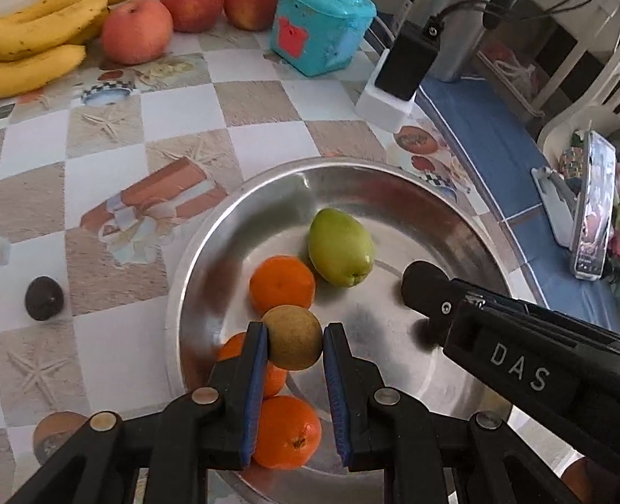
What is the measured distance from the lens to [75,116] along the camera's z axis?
0.215m

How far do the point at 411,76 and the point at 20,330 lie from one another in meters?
0.354

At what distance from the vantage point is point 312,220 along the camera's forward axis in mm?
228

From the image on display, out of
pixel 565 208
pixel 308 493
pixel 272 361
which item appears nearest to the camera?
pixel 272 361

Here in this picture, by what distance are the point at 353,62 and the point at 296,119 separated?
0.143 m

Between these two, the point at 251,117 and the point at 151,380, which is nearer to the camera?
the point at 151,380

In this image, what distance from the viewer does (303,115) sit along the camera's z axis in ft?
0.909

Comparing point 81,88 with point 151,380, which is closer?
point 151,380

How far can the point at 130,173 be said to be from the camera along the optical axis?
21.0cm

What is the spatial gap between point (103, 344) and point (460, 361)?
0.588ft

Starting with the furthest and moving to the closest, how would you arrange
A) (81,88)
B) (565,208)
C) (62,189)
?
(565,208) → (81,88) → (62,189)

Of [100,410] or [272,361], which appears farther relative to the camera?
[100,410]

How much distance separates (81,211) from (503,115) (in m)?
0.512

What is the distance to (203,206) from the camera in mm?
215

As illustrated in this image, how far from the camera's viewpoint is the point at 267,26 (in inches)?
12.70

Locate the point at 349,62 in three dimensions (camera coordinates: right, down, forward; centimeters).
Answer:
(4.6, -20.4, 32.4)

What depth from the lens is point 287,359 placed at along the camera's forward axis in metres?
0.119

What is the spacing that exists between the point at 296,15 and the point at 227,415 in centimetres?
31.5

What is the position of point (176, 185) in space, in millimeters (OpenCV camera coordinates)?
(-92, -46, 216)

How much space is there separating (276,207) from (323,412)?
12.8 cm

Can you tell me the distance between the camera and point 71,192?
0.191m

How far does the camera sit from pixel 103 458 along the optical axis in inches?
2.10

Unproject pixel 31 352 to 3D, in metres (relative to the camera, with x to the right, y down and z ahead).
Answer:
(-0.165, 0.062, 0.144)
